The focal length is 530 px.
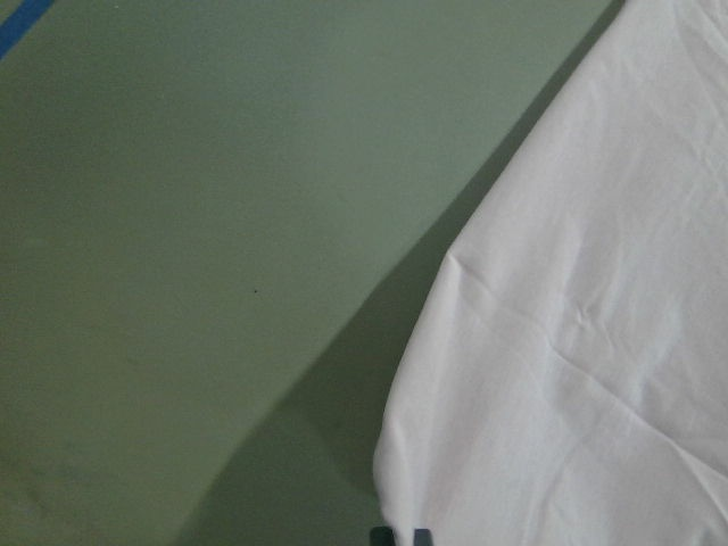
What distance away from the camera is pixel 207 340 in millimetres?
213

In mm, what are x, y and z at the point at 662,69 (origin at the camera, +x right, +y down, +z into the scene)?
(134, -93, 236)

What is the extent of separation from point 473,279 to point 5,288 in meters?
0.19

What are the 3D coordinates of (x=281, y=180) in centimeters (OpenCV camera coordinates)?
(-3.5, -4.0, 22.2)

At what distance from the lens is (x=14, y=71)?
0.22 m

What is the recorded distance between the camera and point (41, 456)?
204mm

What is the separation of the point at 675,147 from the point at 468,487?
0.17 meters

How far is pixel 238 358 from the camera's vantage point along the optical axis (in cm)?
21.3

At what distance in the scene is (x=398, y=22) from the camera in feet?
0.77

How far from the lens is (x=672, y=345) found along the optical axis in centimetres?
22.4

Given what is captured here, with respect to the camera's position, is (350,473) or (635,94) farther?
(635,94)

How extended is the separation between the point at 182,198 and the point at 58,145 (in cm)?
5.5

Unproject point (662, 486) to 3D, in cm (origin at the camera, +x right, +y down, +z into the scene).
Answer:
(12.3, 8.7, 21.7)

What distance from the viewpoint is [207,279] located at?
0.22 metres

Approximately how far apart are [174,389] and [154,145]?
3.98 inches

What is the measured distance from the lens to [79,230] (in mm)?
214

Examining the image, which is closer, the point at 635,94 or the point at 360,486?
the point at 360,486

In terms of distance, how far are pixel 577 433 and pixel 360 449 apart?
3.50 inches

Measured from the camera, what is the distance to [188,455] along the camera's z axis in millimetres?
208

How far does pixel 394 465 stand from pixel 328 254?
0.09 metres
